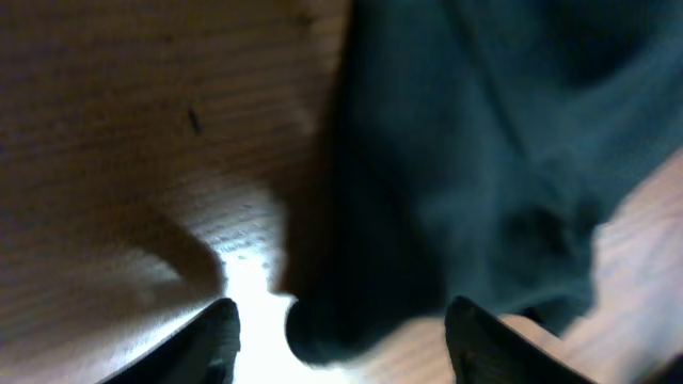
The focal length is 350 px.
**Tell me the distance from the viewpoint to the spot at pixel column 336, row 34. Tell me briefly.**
9.7 cm, roughly.

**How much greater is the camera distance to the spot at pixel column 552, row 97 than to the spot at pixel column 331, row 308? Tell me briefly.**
2.9 cm.

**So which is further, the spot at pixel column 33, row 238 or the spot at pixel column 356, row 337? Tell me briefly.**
Probably the spot at pixel column 356, row 337.

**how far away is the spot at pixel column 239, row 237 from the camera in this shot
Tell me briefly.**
Roughly 10.1 cm from the viewpoint.

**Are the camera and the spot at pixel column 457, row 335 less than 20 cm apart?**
yes

